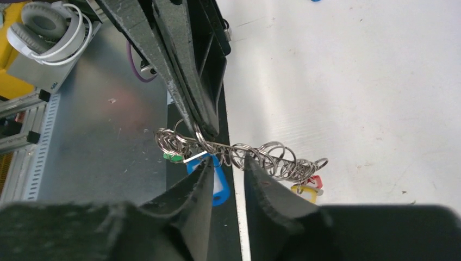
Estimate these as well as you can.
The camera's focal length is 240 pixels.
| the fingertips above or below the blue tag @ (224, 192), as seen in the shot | above |
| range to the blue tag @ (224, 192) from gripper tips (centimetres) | 2.2 |
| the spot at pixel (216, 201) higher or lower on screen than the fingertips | lower |
